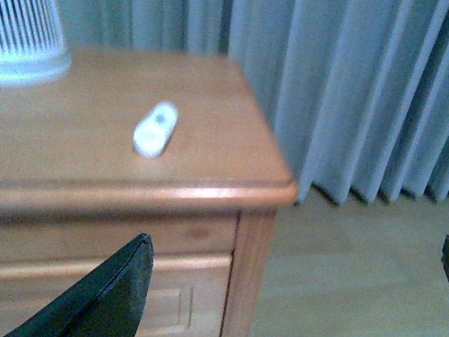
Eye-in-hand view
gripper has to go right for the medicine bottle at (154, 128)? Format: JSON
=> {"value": false}
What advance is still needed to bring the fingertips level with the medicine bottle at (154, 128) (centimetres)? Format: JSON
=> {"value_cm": 23.0}
